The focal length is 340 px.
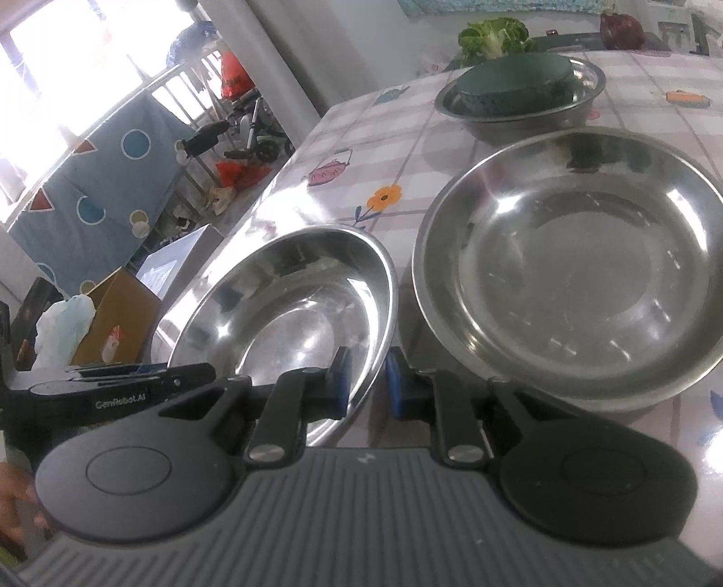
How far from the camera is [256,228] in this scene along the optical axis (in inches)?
15.99

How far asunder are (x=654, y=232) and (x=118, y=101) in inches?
116.89

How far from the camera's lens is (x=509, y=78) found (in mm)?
251

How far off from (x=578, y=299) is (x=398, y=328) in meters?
0.104

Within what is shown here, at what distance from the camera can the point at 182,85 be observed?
6.684ft

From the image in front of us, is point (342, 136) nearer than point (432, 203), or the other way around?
point (432, 203)

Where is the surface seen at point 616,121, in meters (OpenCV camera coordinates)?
(0.234, -0.145, 0.227)

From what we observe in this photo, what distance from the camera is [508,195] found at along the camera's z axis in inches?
8.57

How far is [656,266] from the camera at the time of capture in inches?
5.41

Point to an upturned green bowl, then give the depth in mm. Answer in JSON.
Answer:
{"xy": [515, 85], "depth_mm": 231}

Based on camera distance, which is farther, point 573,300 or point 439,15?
point 439,15

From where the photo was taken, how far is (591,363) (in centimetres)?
13.2

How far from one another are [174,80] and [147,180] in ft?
2.840

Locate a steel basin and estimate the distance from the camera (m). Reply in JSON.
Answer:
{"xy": [519, 121], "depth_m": 0.214}

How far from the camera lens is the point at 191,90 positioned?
6.891ft

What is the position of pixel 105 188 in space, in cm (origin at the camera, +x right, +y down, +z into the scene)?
(-171.7, -57.4, 166.7)

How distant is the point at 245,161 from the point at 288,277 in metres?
2.172

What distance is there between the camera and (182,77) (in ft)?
6.648

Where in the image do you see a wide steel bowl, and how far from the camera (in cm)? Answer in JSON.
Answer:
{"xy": [294, 307], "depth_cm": 22.9}

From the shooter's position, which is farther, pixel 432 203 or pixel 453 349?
pixel 432 203
